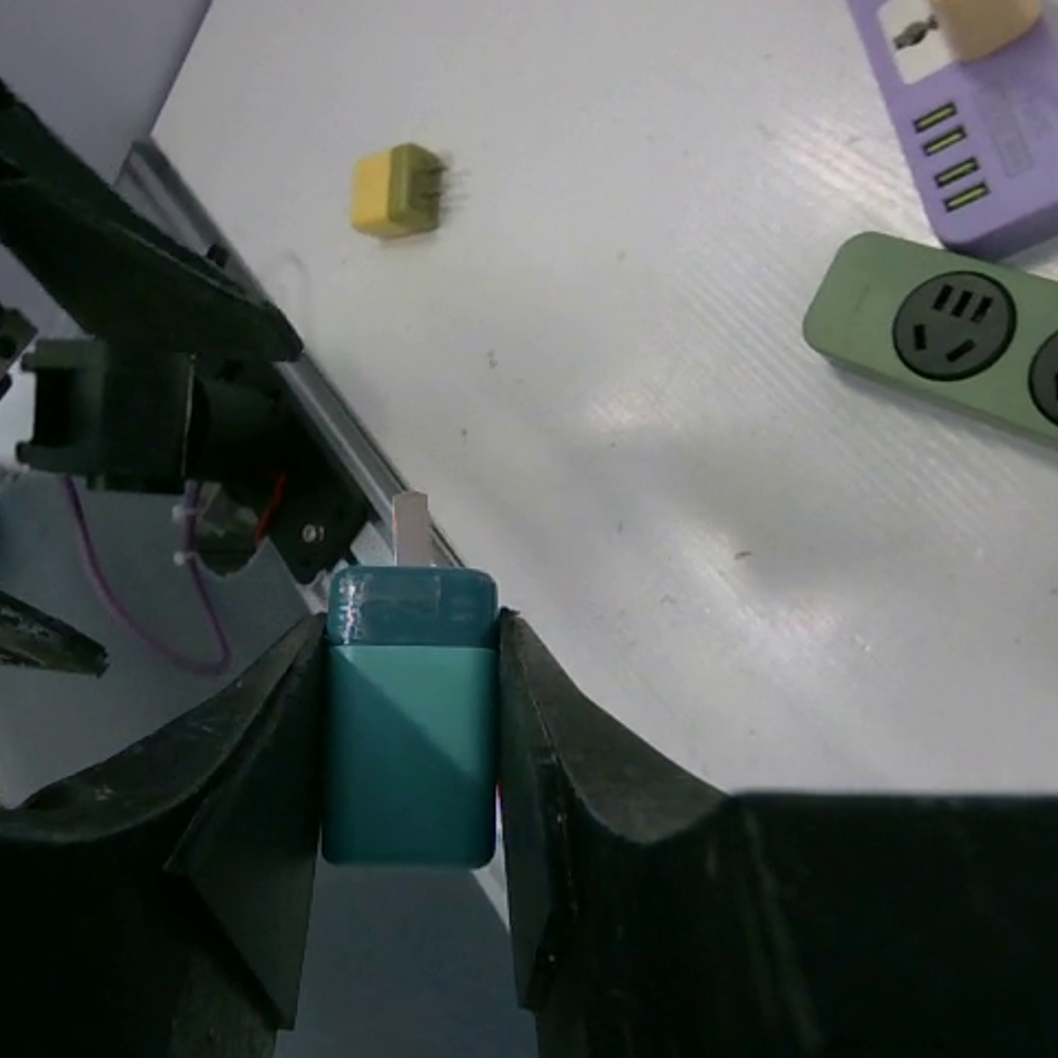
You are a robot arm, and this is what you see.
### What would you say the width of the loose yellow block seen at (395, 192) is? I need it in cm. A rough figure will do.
5 centimetres

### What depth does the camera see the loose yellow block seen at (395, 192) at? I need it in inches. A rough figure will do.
18 inches

